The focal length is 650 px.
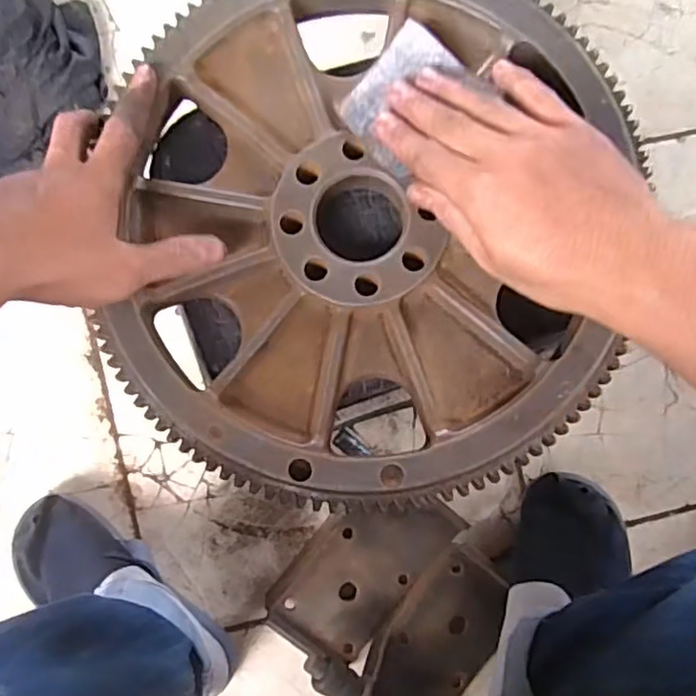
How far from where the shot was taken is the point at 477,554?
63.2 cm

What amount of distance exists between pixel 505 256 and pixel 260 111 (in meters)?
0.17

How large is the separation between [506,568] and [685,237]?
0.44 m

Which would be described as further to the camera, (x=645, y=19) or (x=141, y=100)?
(x=645, y=19)

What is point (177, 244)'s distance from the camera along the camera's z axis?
346 mm

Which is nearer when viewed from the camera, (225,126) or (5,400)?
(225,126)

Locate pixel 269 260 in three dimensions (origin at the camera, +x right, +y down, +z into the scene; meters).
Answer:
(-0.045, -0.046, 0.368)

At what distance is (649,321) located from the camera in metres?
0.29

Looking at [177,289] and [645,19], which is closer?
[177,289]

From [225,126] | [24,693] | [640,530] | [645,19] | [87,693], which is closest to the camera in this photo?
[24,693]

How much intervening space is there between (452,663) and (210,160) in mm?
526

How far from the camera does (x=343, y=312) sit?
1.192ft

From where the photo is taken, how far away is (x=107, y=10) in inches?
28.70

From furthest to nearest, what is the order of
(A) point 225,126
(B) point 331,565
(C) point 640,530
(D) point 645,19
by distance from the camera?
(D) point 645,19 → (C) point 640,530 → (B) point 331,565 → (A) point 225,126

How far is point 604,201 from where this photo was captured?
30.1 centimetres

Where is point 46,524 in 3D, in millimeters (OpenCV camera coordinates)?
(-286, 169, 584)

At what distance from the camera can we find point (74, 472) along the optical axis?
639 millimetres

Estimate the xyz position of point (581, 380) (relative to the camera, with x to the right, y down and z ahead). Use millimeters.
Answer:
(125, 21, 353)

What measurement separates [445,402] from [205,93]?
0.732 ft

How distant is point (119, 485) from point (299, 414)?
0.36 metres

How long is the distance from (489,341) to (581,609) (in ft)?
0.89

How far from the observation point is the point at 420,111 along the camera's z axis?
0.36 meters

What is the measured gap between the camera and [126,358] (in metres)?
0.36
